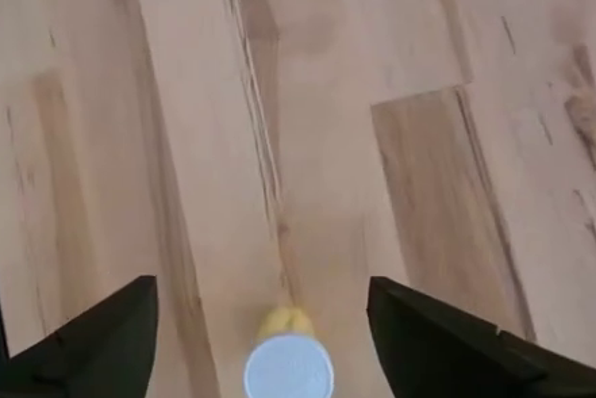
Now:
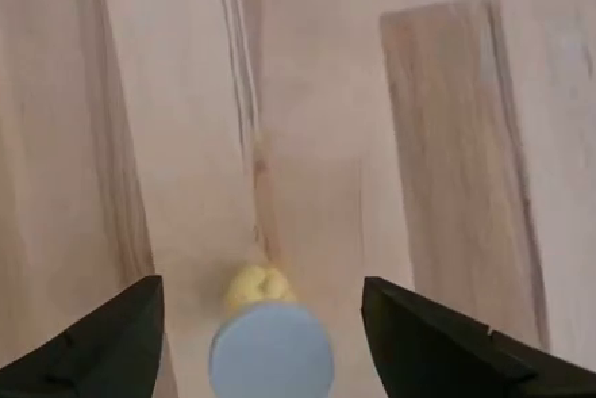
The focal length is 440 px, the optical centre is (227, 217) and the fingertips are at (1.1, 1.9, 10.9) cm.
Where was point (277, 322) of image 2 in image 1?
[291, 345]
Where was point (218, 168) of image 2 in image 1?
[250, 231]
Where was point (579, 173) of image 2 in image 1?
[550, 221]
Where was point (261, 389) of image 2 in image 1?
[283, 394]
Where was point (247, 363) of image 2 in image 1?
[272, 375]
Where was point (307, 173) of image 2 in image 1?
[320, 231]
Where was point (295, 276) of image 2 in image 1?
[314, 315]
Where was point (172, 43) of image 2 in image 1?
[211, 140]
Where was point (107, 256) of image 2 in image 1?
[167, 304]
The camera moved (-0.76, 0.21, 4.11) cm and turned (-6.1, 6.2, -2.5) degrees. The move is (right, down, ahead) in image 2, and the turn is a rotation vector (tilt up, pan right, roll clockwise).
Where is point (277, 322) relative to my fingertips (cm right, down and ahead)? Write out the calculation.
Match in image 1: (291, 345)
Lens distortion: small
Corrected for the turn = (291, 345) rotated by (6.1, -6.2, 2.5) degrees = (238, 296)
Parallax in x = 238 - 277 = -39 px
Pixels from centre = 238 - 227 = 11 px
Depth = (focal length * move right - pixels from centre * move ahead) / parallax = (440 * (-0.76) - 11 * 4.11) / (-39) = (-334.4 - 45.21) / (-39) = -379.61 / (-39) = 9.7 cm
Right of the camera = (x - centre x) * depth / focal length = (277 - 227) * 9.7 / 440 = 1.1 cm
Down from the camera = (y - centre y) * depth / focal length = (322 - 217) * 9.7 / 440 = 2.3 cm
Offset = (right, down, depth) - fingertips = (1.1, 2.3, 9.7) - (1.1, 1.9, 10.9) = (0.0, 0.4, -1.2) cm
Between the fingers? yes
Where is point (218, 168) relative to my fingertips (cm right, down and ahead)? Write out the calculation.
Match in image 1: (250, 231)
Lens distortion: small
Corrected for the turn = (250, 231) rotated by (6.1, -6.2, 2.5) degrees = (203, 184)
Parallax in y = 184 - 168 = 16 px
Pixels from centre = 184 - 217 = -33 px
Depth = (focal length * move down - pixels from centre * move ahead) / parallax = (440 * 0.21 - (-33) * 4.11) / 16 = (92.4 - (-135.63)) / 16 = 228.03 / 16 = 14.3 cm
Right of the camera = (x - centre x) * depth / focal length = (218 - 227) * 14.3 / 440 = -0.3 cm
Down from the camera = (y - centre y) * depth / focal length = (168 - 217) * 14.3 / 440 = -1.6 cm
Offset = (right, down, depth) - fingertips = (-0.3, -1.6, 14.3) - (1.1, 1.9, 10.9) = (-1.4, -3.5, 3.4) cm
Between the fingers? no
